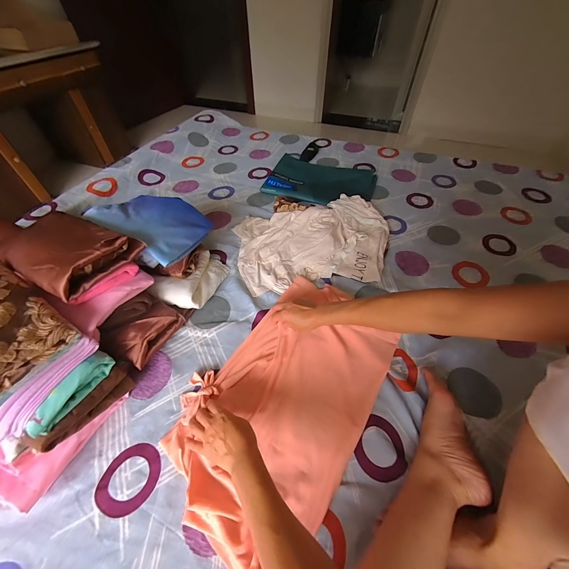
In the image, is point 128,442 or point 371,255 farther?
point 371,255

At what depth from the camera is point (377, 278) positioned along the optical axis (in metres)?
0.650

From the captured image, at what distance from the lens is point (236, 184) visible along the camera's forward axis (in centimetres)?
95.0

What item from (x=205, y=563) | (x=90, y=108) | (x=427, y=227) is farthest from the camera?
(x=90, y=108)

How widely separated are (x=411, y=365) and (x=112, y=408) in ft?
1.905

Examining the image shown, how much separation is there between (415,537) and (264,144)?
1.247 meters

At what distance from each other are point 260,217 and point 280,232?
0.105 metres

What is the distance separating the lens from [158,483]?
403 millimetres

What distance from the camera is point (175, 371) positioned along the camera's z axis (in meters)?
0.512

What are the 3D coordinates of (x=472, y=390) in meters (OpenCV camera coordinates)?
(0.368, 0.208, 0.497)

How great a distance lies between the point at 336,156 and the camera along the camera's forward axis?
106.0cm

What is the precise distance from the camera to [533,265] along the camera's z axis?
26.73 inches

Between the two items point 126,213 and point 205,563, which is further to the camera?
point 126,213

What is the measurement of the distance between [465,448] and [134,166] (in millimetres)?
1196

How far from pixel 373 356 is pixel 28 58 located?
1.872m

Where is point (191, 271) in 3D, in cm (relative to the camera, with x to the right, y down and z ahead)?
(-22.1, -3.0, 60.6)

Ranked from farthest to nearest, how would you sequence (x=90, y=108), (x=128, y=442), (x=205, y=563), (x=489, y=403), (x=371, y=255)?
(x=90, y=108)
(x=371, y=255)
(x=489, y=403)
(x=128, y=442)
(x=205, y=563)

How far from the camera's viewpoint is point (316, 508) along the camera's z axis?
377 mm

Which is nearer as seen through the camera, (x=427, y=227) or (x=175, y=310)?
(x=175, y=310)

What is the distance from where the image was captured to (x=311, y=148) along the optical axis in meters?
1.066

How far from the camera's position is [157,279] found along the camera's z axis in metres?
0.569

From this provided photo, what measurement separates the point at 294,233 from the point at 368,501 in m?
0.605

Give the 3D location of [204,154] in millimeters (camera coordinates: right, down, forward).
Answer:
(-338, -547, 1067)
